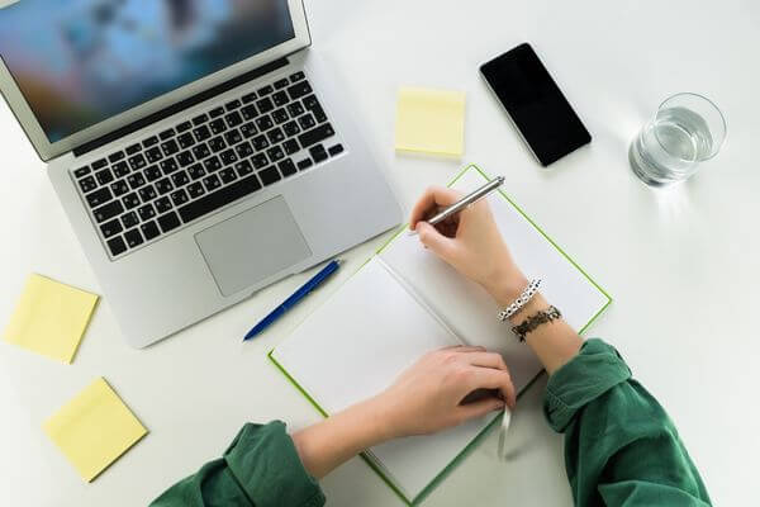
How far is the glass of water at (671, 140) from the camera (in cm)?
86.7
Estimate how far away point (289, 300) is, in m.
0.80
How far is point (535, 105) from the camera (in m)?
0.88
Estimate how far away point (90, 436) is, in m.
0.76
